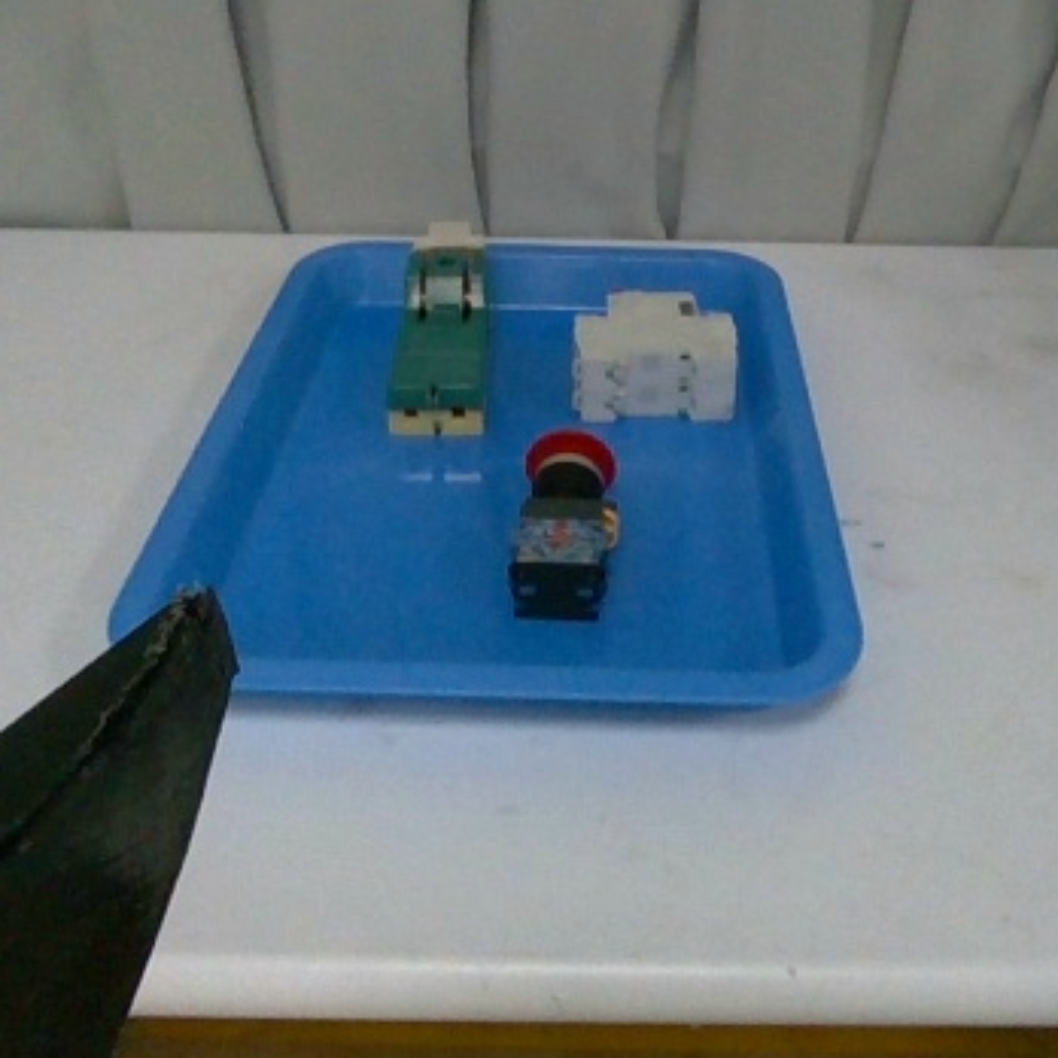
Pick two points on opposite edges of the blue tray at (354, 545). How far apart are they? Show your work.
Physical span: about 26.1 cm
Opposite edges: (191, 463), (826, 481)
Apparent span = sqrt((826 - 191)^2 + (481 - 463)^2) = 635 px
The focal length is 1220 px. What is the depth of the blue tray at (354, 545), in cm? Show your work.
Distance = focal length * physical span / apparent span = 1220 * 26.1 / 635 = 50.1 cm
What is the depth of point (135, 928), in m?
0.085
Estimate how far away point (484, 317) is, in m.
0.615
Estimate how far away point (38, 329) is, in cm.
65.2
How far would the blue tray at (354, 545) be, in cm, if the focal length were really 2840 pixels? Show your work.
Distance = focal length * physical span / apparent span = 2840 * 26.1 / 635 = 116.7 cm
